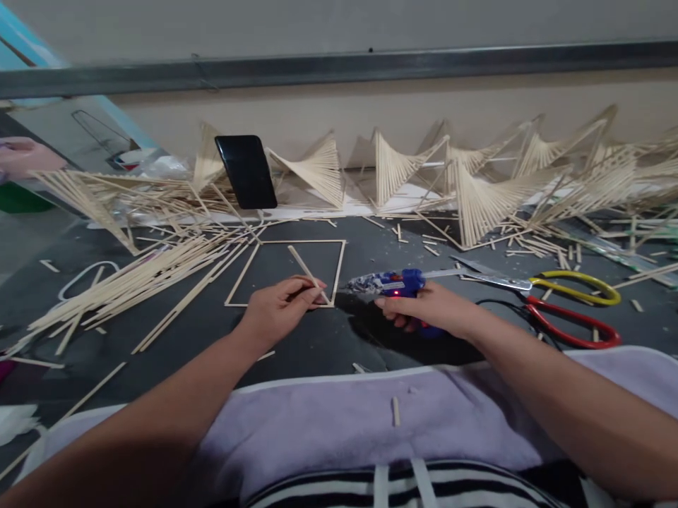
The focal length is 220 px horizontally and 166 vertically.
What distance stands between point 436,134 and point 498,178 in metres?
0.22

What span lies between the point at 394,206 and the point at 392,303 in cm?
32.1

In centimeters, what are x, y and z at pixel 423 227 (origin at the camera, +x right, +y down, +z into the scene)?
(16.8, -6.9, 43.5)

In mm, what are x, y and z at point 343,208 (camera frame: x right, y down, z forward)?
(12, -132, 485)

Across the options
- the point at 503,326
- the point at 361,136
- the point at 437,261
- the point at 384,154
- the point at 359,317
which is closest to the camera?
the point at 503,326

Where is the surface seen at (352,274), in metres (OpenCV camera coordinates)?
(0.023, 0.046, 0.368)

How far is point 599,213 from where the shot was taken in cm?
43.9

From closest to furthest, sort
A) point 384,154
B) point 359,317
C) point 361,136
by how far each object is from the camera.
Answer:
1. point 359,317
2. point 384,154
3. point 361,136

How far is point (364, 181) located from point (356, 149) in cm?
9.7

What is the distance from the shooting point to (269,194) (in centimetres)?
43.8

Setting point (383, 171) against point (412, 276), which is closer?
point (412, 276)

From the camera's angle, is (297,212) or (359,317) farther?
(297,212)

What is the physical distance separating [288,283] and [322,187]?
0.29 m

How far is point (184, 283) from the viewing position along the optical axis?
1.251 ft

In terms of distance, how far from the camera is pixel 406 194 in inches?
20.08

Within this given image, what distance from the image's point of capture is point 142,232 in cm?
48.3

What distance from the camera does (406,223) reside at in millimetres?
446

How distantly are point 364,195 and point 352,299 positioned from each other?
334 mm

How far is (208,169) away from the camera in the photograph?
0.46 meters

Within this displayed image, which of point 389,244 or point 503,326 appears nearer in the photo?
point 503,326

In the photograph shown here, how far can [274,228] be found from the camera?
46.0 centimetres

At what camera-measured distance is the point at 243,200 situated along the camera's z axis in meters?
0.45

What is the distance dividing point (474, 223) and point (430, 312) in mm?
242
